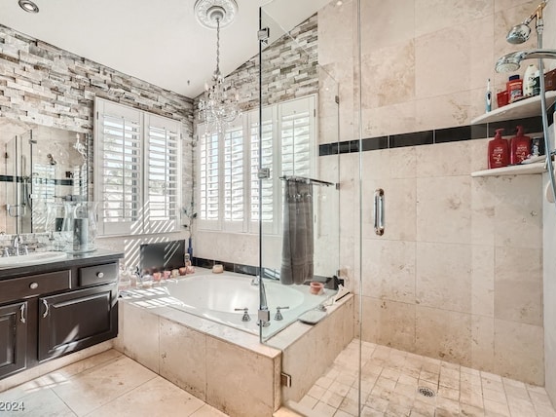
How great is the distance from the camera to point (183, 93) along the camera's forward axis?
3441 millimetres

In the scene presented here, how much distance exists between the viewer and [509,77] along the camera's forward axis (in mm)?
1755

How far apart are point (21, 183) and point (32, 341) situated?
1.24 meters

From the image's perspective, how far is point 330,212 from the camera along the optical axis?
2369 mm

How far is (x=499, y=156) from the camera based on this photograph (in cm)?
176

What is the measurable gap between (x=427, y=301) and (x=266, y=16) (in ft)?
8.01

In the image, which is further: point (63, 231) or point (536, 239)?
point (63, 231)

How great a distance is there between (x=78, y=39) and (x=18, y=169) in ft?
3.97

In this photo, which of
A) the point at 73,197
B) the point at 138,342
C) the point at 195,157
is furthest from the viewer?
the point at 195,157

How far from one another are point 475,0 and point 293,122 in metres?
1.52

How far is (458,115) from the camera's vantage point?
1.98 metres

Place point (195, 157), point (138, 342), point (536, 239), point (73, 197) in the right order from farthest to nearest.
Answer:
point (195, 157), point (73, 197), point (138, 342), point (536, 239)

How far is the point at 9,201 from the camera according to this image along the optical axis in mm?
2208

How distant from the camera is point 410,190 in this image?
2173 mm

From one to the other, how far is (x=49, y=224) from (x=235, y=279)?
69.1 inches

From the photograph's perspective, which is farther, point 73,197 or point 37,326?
point 73,197

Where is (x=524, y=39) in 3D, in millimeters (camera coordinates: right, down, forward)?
(1120, -767, 1243)

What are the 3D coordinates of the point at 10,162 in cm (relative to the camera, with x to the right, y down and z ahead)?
(-212, -37, 221)

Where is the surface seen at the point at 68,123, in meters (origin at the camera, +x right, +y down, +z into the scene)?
(-1.92, -0.78, 2.56)

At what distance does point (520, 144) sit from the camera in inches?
65.9

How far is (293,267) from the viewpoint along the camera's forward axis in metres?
2.02

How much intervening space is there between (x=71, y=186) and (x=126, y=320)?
4.39ft

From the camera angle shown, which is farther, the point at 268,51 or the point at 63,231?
the point at 63,231
